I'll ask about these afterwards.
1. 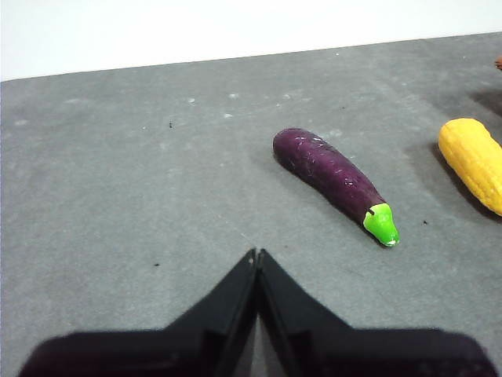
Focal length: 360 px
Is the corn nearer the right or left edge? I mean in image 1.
right
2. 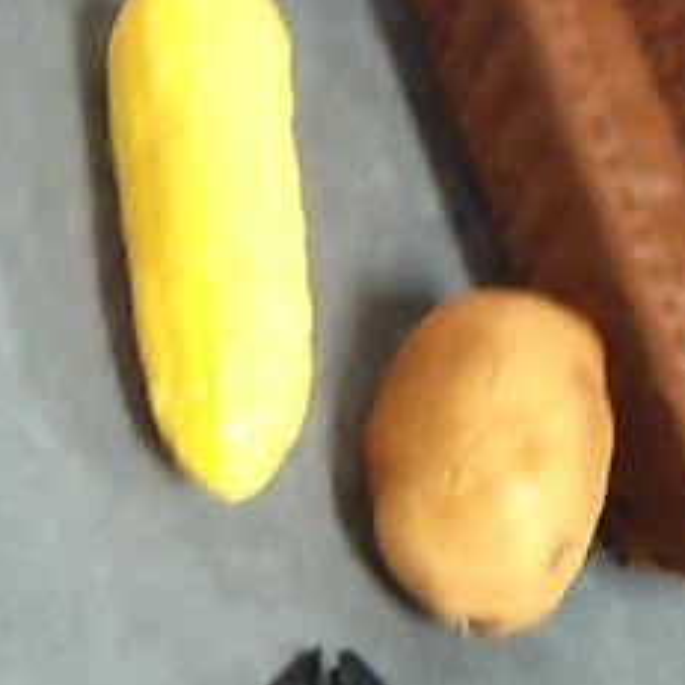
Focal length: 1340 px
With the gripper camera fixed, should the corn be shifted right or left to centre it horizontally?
right
